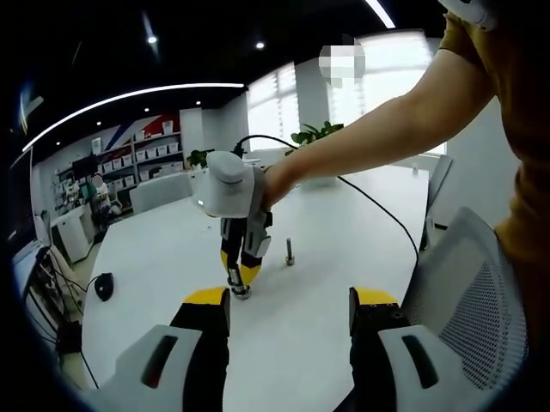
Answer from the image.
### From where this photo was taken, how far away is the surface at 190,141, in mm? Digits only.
4176

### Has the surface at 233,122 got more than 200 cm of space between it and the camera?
Yes

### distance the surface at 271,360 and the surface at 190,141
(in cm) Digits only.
514.9

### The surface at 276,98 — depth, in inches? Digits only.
121.3

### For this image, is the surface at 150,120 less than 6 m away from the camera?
Yes

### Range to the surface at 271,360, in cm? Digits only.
17.7

